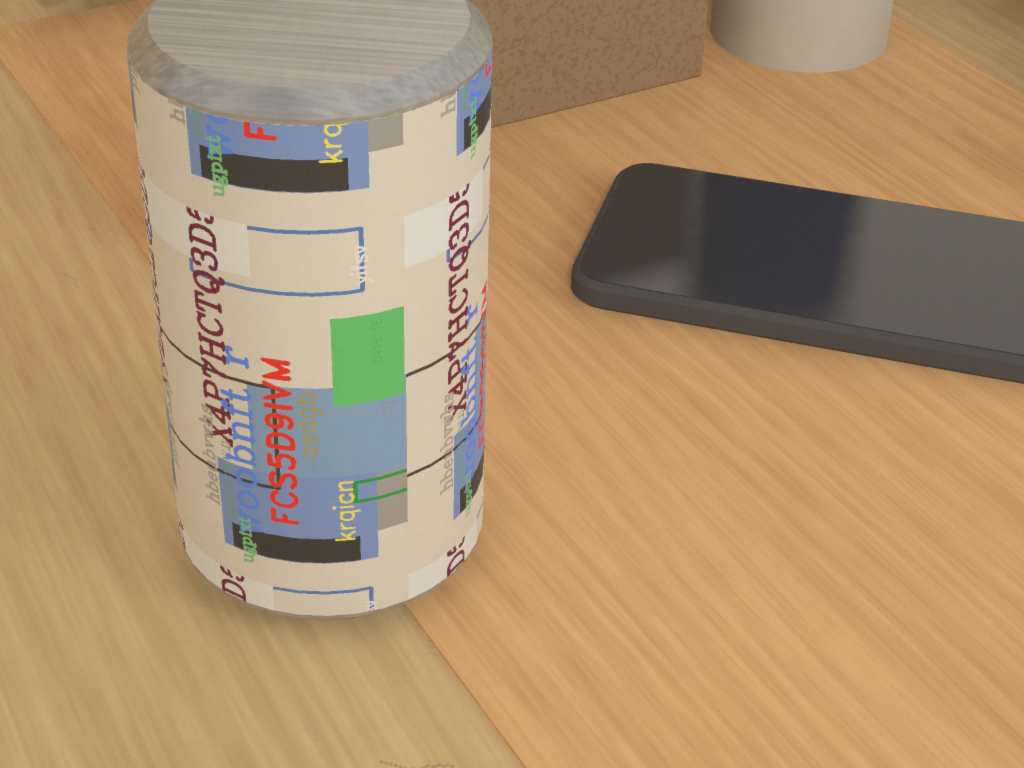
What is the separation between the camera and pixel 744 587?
384mm

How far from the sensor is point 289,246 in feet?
1.031

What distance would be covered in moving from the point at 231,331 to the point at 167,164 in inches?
1.30

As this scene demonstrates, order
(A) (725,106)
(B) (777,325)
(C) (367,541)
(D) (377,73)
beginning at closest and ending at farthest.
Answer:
(D) (377,73) < (C) (367,541) < (B) (777,325) < (A) (725,106)

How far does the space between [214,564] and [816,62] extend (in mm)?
303

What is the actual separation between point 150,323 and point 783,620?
0.604 feet

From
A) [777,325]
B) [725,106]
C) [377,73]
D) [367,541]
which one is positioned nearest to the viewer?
[377,73]

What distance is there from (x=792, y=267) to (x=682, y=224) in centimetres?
3.4

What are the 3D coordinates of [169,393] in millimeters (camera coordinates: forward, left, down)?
(356, 68, 2)

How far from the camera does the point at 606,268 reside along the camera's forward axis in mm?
470

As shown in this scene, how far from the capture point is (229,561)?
365mm

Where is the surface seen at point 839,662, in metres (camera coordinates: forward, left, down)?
(0.366, -0.067, 0.057)

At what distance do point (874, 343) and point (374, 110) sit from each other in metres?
0.191

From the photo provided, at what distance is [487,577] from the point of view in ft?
1.260

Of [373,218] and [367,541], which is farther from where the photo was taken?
[367,541]

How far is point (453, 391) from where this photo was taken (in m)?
0.350

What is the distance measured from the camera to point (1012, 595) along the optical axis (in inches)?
15.11

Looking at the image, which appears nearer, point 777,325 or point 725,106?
point 777,325

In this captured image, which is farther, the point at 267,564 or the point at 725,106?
the point at 725,106

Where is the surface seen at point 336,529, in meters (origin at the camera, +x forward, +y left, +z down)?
(0.353, 0.035, 0.029)

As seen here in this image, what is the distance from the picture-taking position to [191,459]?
0.357m

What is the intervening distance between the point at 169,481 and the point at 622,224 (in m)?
0.149

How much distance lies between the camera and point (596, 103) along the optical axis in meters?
0.564
